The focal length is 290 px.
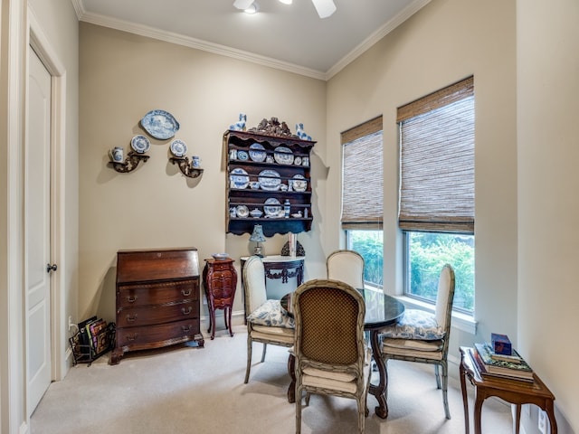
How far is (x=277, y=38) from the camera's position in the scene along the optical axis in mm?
3541

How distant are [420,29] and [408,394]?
3.33m

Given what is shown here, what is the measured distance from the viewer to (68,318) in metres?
2.67

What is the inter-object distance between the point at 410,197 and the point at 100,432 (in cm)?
315

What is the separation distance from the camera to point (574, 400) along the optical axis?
1.24 meters

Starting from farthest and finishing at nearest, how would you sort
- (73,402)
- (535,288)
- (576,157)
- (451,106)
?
(451,106) > (73,402) > (535,288) > (576,157)

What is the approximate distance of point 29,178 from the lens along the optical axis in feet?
6.59

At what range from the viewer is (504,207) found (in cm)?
218

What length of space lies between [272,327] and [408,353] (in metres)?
1.05

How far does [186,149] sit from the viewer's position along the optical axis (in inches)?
140

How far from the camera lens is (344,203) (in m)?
4.14

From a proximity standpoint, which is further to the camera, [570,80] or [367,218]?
[367,218]

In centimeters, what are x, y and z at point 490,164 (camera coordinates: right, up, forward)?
(157, 41, 227)

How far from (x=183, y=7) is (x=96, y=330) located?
11.1 ft

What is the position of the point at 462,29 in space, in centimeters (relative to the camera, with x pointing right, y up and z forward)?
(149, 161, 250)

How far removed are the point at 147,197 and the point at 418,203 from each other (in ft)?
9.80

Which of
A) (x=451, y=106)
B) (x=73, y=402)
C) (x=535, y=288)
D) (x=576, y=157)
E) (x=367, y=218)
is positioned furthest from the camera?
(x=367, y=218)

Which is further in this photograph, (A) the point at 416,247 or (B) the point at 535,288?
(A) the point at 416,247

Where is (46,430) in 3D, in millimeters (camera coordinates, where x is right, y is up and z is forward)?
(-1556, -1370, 1862)

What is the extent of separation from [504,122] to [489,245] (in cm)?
94

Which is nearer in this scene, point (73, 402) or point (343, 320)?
point (343, 320)

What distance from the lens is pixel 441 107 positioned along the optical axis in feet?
8.87

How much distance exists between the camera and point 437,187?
2.74 metres
